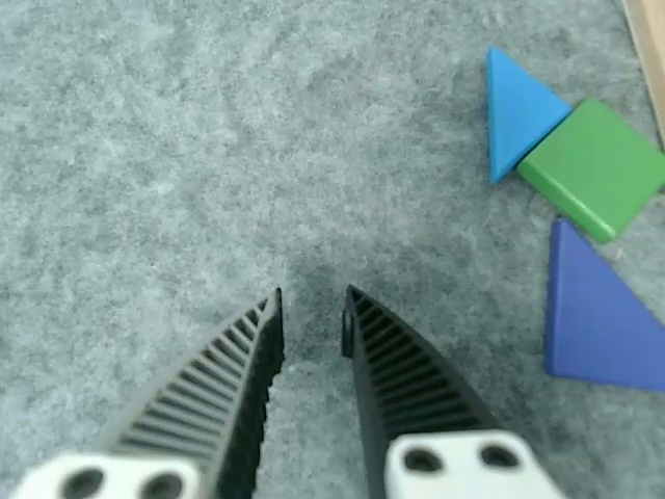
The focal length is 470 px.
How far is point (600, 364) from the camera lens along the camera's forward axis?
0.14 meters

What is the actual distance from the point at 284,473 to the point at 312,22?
154mm

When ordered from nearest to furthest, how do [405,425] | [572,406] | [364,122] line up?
[405,425]
[572,406]
[364,122]

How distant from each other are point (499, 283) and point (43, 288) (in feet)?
0.50

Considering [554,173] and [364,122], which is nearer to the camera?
[554,173]

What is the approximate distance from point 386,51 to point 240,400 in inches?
5.22

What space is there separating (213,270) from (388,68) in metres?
0.09

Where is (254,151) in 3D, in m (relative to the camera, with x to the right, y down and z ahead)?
(-0.027, -0.034, 0.165)

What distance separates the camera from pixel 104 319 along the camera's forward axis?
6.18 inches

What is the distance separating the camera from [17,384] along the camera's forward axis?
15.5cm

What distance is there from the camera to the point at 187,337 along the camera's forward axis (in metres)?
0.15

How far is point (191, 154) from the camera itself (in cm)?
16.6

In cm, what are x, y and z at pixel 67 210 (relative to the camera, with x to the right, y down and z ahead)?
(-9.3, -1.4, 16.6)

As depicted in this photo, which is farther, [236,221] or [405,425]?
[236,221]

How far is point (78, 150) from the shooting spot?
17.0 centimetres

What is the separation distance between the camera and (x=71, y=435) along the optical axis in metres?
0.15

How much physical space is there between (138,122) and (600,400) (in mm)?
178

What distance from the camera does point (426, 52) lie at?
0.17m

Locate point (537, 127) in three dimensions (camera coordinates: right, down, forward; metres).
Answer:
(0.066, -0.039, 0.150)

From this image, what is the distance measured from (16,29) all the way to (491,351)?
0.21m

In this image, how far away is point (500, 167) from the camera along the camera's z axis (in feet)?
0.49

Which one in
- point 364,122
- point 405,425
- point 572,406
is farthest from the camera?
point 364,122

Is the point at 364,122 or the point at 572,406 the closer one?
the point at 572,406
